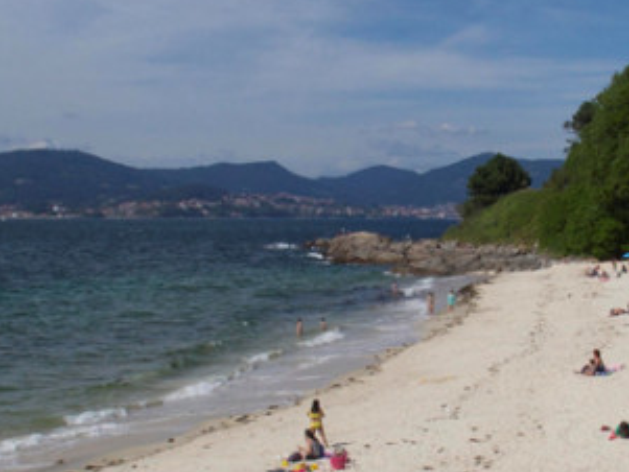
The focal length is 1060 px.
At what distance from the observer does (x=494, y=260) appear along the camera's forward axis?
73.4 metres

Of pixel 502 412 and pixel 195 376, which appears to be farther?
pixel 195 376

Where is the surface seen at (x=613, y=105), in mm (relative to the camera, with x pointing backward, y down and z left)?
(-65380, -8274, -18545)

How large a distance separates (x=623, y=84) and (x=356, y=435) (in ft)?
168

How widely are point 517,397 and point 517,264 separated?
159ft

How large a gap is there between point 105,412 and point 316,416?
28.4 feet

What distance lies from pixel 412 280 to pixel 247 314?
20.8 meters

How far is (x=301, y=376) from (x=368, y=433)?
397 inches

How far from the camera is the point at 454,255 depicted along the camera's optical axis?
78839mm

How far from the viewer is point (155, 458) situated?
1946cm

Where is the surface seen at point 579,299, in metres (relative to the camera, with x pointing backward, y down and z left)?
(-41.54, 2.48, -10.53)

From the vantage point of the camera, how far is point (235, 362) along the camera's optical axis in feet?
109

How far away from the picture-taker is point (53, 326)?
4342 centimetres

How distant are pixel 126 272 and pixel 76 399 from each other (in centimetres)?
5228

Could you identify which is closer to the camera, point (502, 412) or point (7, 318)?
point (502, 412)

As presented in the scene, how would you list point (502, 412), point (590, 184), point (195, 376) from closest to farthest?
point (502, 412), point (195, 376), point (590, 184)

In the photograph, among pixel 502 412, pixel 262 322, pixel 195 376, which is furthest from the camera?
pixel 262 322

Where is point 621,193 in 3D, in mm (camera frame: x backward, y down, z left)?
(-62453, -2718, -18338)

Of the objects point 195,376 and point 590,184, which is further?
point 590,184

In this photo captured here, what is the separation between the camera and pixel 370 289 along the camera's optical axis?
60.5 metres

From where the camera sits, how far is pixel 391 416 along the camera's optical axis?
2103cm

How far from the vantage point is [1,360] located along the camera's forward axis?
34022 mm

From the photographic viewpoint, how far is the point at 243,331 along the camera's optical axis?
136 ft
